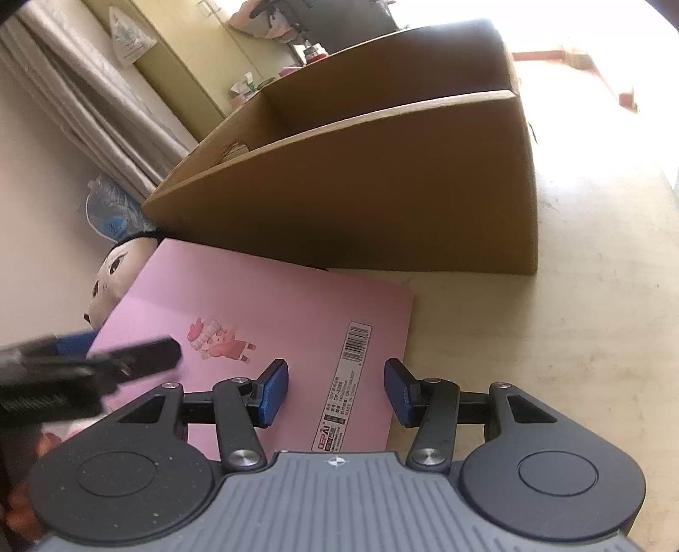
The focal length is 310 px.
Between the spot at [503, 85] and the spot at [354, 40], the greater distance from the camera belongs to the spot at [354, 40].
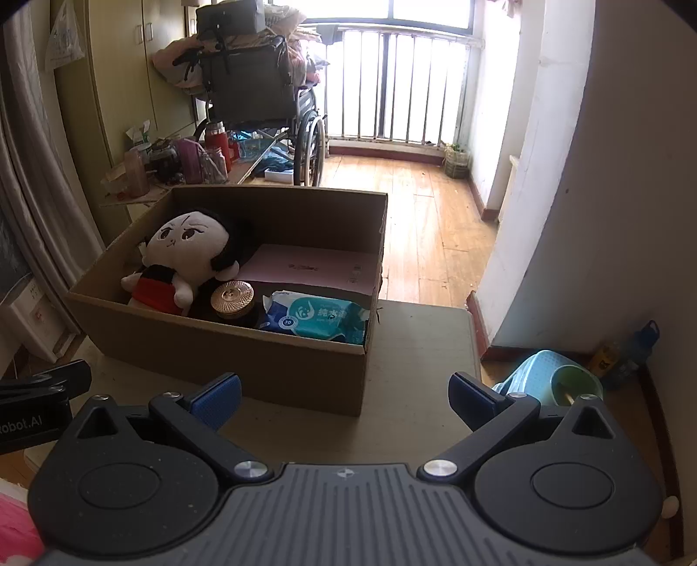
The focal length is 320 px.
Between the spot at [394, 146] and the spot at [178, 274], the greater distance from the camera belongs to the spot at [394, 146].
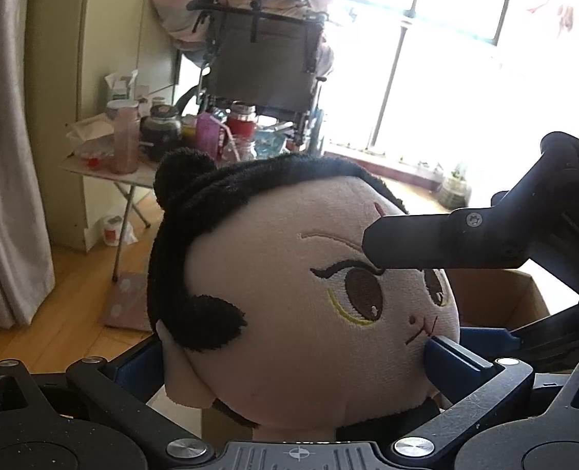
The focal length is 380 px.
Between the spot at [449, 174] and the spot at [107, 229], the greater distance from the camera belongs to the spot at [449, 174].
